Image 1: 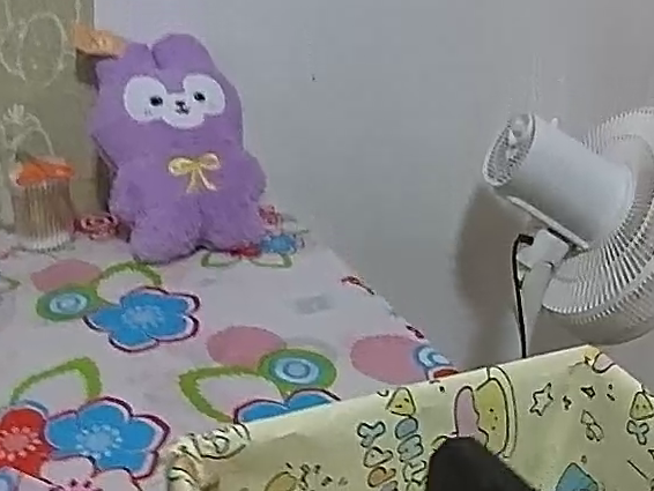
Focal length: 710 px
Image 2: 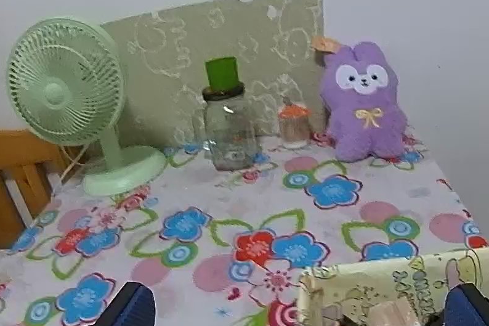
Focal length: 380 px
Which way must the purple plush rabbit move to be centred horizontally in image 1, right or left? Right.
